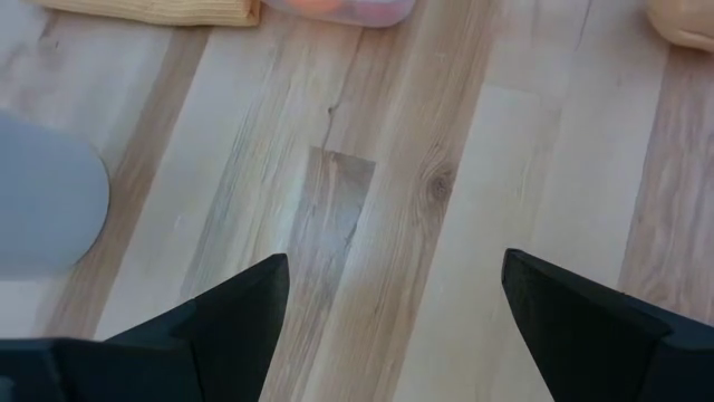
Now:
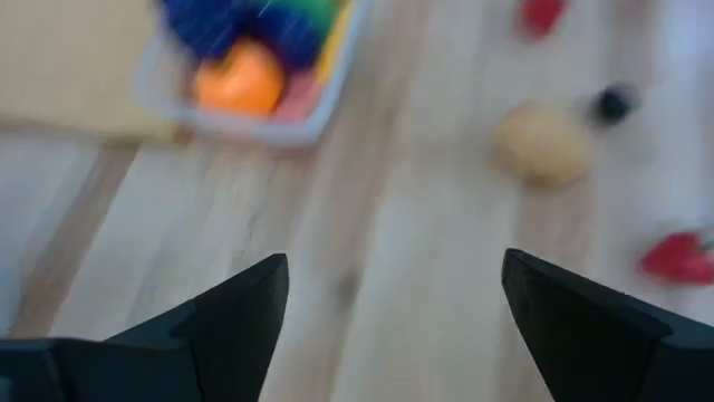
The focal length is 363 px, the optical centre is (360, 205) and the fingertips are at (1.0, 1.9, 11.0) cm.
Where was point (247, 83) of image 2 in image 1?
out of view
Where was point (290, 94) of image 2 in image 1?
out of view
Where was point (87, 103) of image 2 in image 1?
out of view
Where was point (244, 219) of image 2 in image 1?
[323, 112]
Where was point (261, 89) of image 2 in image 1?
out of view
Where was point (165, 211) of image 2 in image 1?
[239, 104]
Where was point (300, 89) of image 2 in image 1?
out of view
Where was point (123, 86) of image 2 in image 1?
out of view
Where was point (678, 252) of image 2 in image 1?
out of view
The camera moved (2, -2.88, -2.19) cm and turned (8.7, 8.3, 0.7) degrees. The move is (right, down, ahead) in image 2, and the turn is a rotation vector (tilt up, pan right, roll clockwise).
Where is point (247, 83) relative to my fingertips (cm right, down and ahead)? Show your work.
Same point in image 1: out of view, so can't triangulate
Estimated depth ≈ 21.4 cm
Right of the camera = (x - centre x) * depth / focal length = (247 - 360) * 21.4 / 363 = -6.7 cm
Down from the camera = (y - centre y) * depth / focal length = (83 - 205) * 21.4 / 363 = -7.2 cm
From the fingertips = (right, down, depth) - fingertips = (-6.7, -7.2, 21.4) - (1.0, 1.9, 11.0) = (-7.7, -9.1, 10.4) cm
Would closing now pinch that exact spot? no
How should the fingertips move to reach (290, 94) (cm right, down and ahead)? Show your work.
Same point in image 1: out of view, so can't triangulate
Estimated depth ≈ 23.5 cm
Right of the camera = (x - centre x) * depth / focal length = (290 - 360) * 23.5 / 363 = -4.5 cm
Down from the camera = (y - centre y) * depth / focal length = (94 - 205) * 23.5 / 363 = -7.2 cm
From the fingertips = (right, down, depth) - fingertips = (-4.5, -7.2, 23.5) - (1.0, 1.9, 11.0) = (-5.5, -9.1, 12.5) cm
Would closing now pinch that exact spot? no
